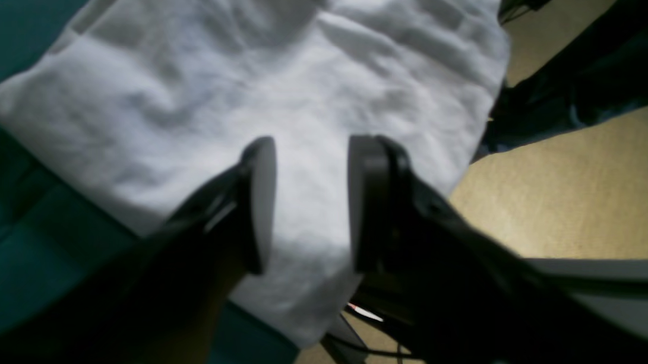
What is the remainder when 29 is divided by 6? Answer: The remainder is 5.
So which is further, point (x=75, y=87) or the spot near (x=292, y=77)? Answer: The spot near (x=292, y=77).
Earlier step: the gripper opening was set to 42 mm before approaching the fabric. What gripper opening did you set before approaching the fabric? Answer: 42 mm
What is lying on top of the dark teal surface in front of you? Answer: a piece of cloth
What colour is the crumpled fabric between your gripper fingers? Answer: white
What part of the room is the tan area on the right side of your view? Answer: floor
